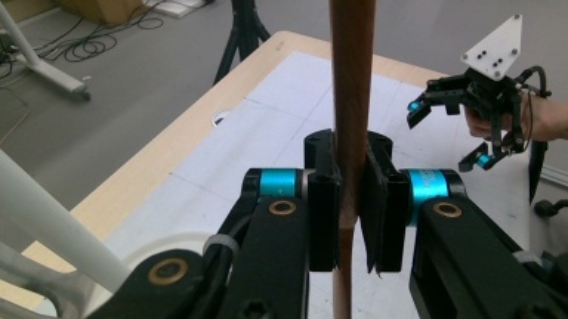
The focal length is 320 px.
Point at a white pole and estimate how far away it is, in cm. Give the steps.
Position in the image: (31, 208)
Endpoints: (39, 241), (67, 211)
Span in pixels = sqrt((67 - 39)**2 + (241 - 211)**2) = 41 px
Real span ~ 2.2 cm
Distance from the camera = focal length * real span / span in pixels = 320 * 2.2 / 41 = 17.2 cm
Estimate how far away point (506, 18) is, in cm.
230.1
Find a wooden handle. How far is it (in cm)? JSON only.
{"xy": [346, 52], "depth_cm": 6.7}
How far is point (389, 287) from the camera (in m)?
0.381
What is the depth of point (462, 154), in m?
0.533
